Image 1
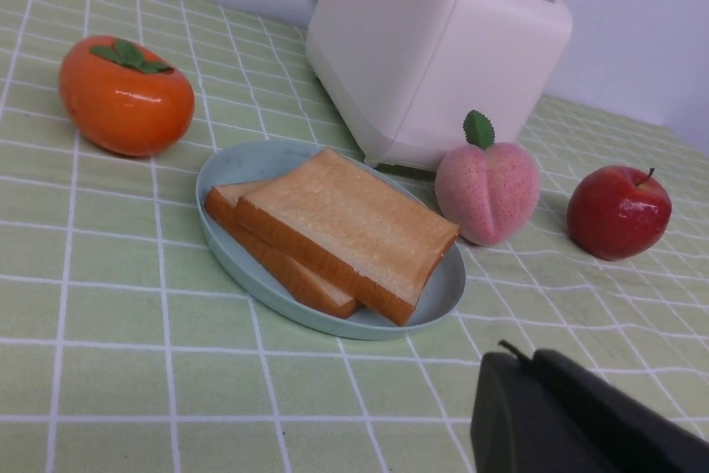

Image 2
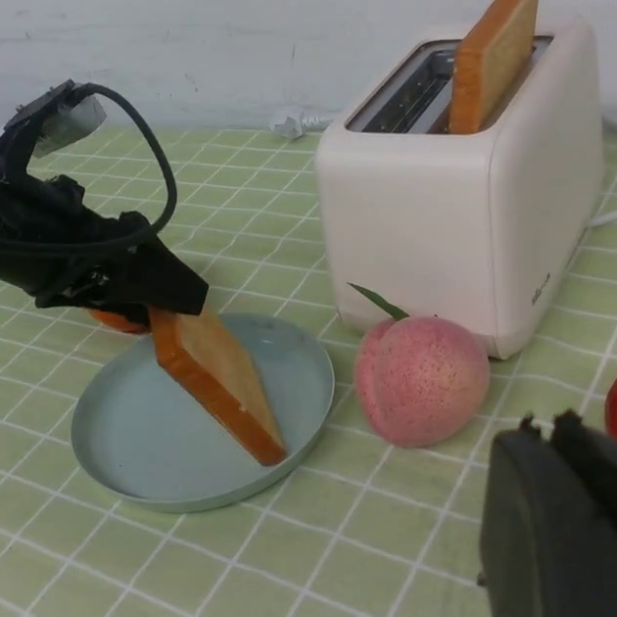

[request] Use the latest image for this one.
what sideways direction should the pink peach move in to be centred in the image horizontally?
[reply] left
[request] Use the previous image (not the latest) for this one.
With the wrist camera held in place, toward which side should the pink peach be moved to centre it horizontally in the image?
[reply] left
